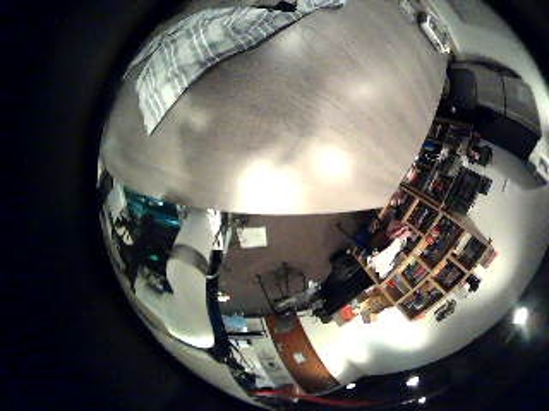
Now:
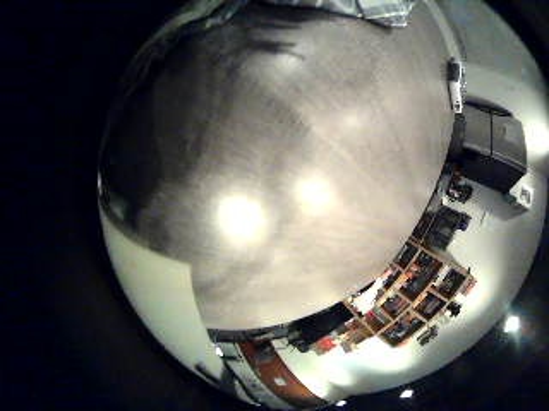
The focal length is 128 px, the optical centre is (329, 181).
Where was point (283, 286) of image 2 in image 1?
[273, 137]
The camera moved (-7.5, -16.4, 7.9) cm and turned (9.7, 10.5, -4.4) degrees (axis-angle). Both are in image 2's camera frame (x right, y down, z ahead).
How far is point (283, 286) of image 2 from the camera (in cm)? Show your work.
In image 1: (273, 137)
Lens distortion: too large to triangulate
Estimated depth ≈ 11.1 cm
